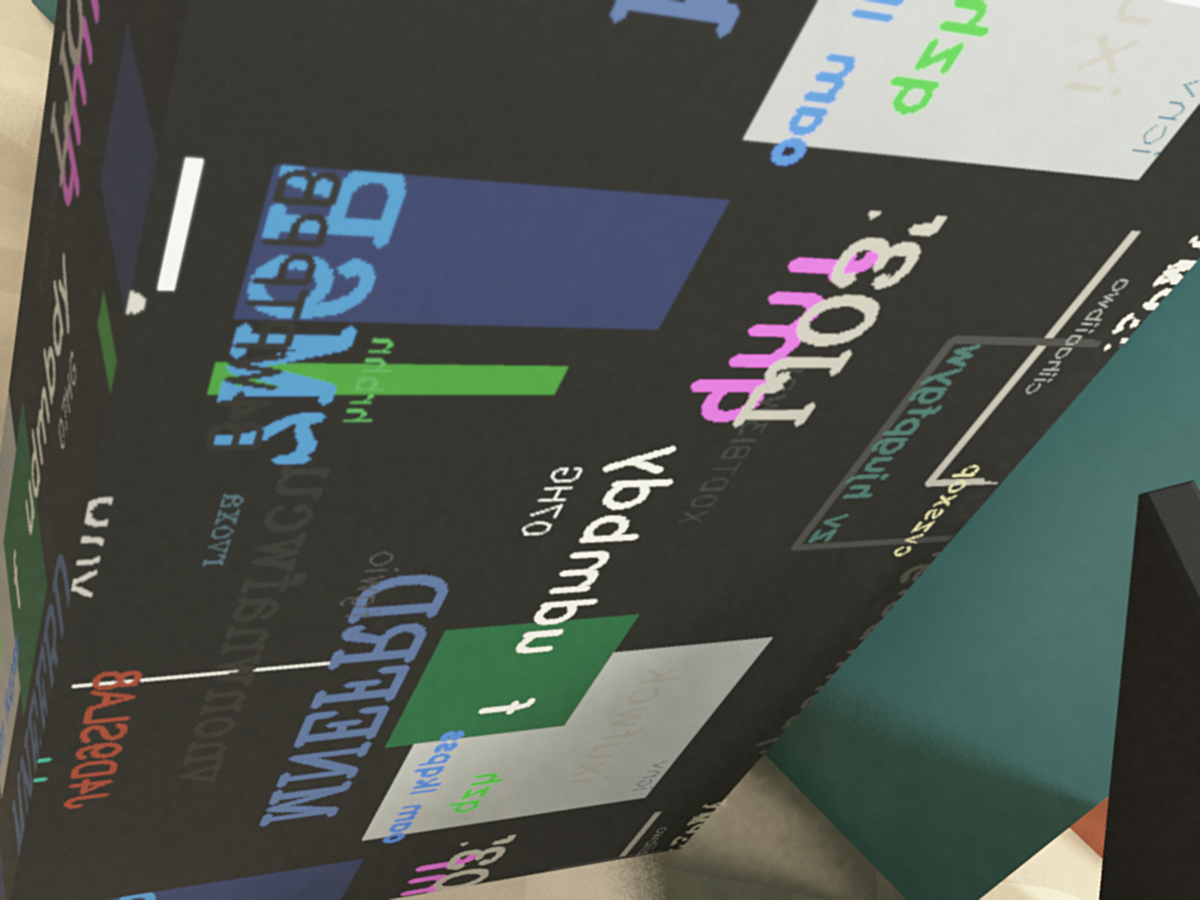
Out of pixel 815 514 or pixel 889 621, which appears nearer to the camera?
pixel 815 514

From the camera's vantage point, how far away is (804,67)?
15.7 centimetres

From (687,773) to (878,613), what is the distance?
60 mm

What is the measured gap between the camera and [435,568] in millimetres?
212

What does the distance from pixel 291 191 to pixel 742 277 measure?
0.196 ft

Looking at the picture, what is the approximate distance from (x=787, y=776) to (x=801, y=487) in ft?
0.527

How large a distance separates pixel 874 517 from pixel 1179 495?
2.02 inches

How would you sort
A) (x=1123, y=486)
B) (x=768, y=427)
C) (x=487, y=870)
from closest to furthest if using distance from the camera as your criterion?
(x=768, y=427) < (x=1123, y=486) < (x=487, y=870)

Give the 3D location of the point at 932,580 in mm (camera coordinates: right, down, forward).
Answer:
(72, 28, 316)

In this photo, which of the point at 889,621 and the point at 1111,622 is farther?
the point at 889,621

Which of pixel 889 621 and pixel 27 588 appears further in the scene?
pixel 889 621

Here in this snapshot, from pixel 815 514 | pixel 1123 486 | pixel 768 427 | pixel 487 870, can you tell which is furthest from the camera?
pixel 487 870

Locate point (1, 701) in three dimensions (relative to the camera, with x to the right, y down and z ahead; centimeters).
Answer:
(-10.5, 4.4, 25.7)

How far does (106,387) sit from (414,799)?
13.2 centimetres

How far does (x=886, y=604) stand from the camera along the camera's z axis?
0.272 meters

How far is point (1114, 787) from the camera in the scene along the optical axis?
0.282 metres

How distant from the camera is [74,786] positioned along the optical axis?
0.227 metres

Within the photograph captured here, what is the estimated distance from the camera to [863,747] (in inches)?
13.67

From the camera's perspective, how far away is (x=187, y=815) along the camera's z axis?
24.7 cm

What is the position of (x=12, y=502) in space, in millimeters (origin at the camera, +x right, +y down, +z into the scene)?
(-96, 9, 238)

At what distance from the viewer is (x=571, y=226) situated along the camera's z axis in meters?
0.165

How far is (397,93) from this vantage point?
142 mm

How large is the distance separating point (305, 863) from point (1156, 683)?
0.516 feet
